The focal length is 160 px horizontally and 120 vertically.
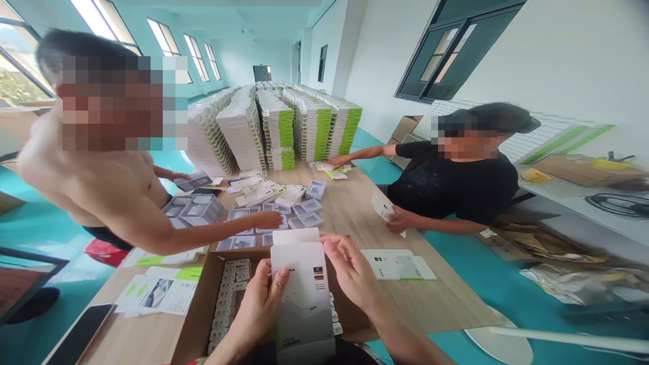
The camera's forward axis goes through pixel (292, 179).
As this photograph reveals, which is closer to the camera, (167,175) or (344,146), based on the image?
(167,175)

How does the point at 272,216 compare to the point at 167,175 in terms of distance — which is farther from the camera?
the point at 167,175

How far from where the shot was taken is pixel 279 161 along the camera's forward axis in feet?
3.464

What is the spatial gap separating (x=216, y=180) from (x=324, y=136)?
0.783 m

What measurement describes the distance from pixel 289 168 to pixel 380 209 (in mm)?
642

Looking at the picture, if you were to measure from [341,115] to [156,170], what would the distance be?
105.4cm

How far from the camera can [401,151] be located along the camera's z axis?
1.018 m

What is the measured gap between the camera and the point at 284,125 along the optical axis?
95.3 centimetres

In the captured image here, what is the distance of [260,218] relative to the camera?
51.9 centimetres

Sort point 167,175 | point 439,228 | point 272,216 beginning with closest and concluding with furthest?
point 272,216, point 439,228, point 167,175

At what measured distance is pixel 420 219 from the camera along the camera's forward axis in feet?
2.019

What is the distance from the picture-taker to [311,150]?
1.134m

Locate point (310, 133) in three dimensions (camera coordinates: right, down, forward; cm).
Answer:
(11.8, -39.6, 101.2)

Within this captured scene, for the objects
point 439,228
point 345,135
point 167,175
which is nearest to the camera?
point 439,228

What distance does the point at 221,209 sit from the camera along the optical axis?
778mm

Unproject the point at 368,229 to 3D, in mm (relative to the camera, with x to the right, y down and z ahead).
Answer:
(339, 289, 696)

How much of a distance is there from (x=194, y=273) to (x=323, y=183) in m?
0.723

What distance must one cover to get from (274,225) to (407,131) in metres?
2.358

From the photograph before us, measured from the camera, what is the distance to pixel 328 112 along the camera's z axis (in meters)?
0.922

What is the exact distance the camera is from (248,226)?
1.695ft

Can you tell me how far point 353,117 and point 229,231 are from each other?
102.4 centimetres

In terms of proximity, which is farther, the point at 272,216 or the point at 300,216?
the point at 300,216

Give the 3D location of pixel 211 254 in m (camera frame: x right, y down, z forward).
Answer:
(-0.234, 0.288, 0.456)
